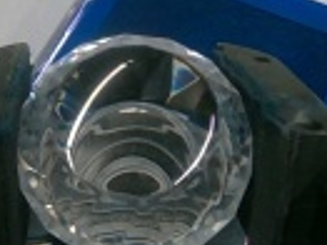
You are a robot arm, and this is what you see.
For the spot at pixel 308,221 and the spot at pixel 243,3, whose distance to the camera is larger?
a. the spot at pixel 243,3 b. the spot at pixel 308,221
a
For the spot at pixel 308,218 and the spot at pixel 273,43, whose distance to the camera is larger?
a. the spot at pixel 273,43 b. the spot at pixel 308,218
a
For the spot at pixel 293,196 and the spot at pixel 323,28, whose distance to the camera is larger?
a. the spot at pixel 293,196 b. the spot at pixel 323,28
b
How far off is the spot at pixel 205,8 from whoever took this picture?
a. 8.7cm b. 16.6cm
b
what is distance between the spot at pixel 293,196 and the spot at pixel 205,8
a. 6.3cm b. 9.4cm
b
Next, the distance between the spot at pixel 243,3 and the spot at pixel 308,218.
a. 3.0cm b. 9.6cm c. 1.7cm d. 5.4cm
b
